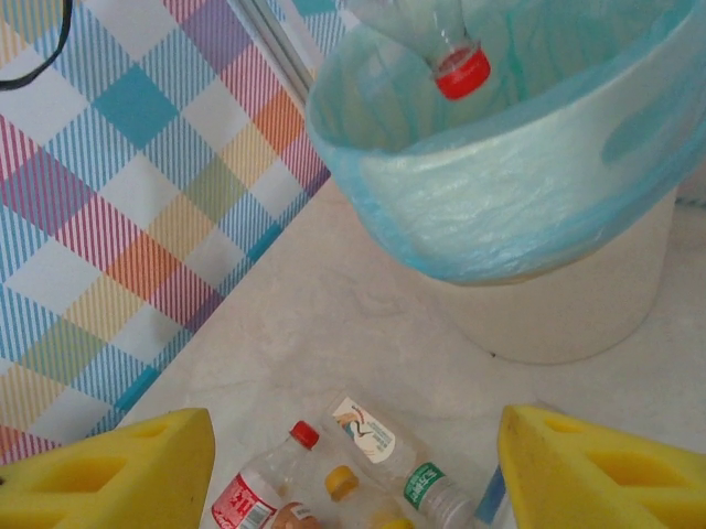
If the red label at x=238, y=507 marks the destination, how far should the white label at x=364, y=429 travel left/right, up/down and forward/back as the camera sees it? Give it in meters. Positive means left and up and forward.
[0.125, -0.084, 0.012]

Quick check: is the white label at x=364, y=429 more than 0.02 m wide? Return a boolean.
true

